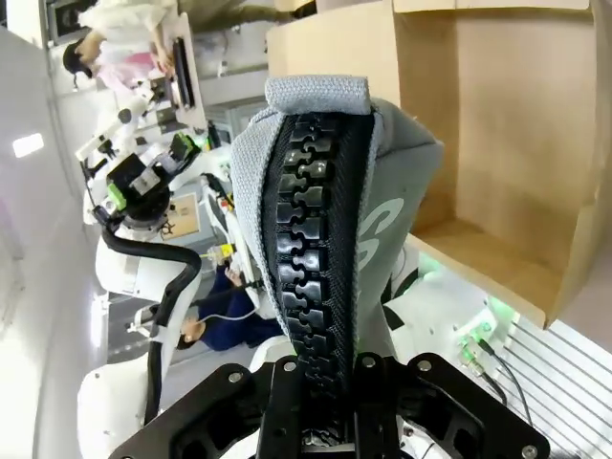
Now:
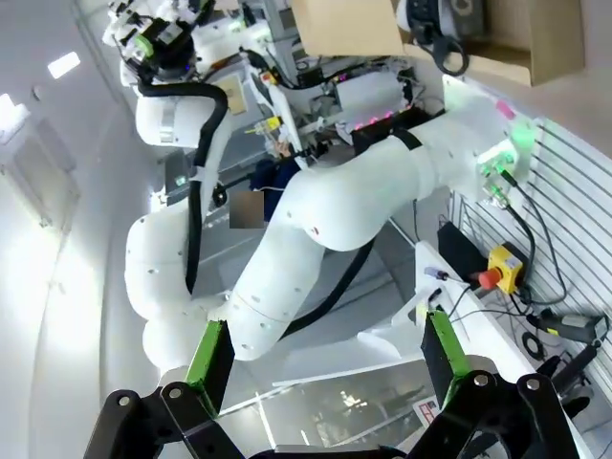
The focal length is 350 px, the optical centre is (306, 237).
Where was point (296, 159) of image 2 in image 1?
[247, 289]
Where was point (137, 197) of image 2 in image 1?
[79, 299]
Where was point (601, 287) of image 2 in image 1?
[573, 435]
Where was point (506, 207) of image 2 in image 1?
[480, 375]
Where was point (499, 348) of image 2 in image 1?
out of view
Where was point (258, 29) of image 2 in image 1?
[222, 153]
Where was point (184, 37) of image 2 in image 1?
[160, 188]
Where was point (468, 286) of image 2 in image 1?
[435, 442]
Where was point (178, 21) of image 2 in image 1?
[155, 166]
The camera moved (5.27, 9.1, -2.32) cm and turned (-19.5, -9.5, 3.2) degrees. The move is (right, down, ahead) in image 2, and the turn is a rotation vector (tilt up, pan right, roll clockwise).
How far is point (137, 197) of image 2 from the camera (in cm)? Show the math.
Match in image 1: (79, 299)
Lens distortion: too large to triangulate
Estimated depth ≈ 396.9 cm
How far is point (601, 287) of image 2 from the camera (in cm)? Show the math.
Match in image 1: (573, 435)
Lens distortion: too large to triangulate
Estimated depth ≈ 42.6 cm
